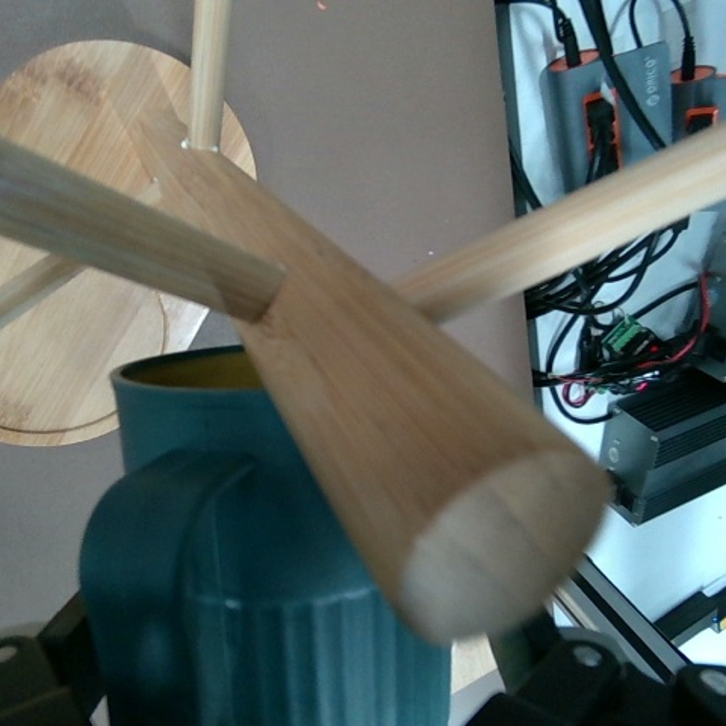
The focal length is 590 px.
> In a straight line, how far is the cutting board at (29,386) from the fingertips?
0.23 m.
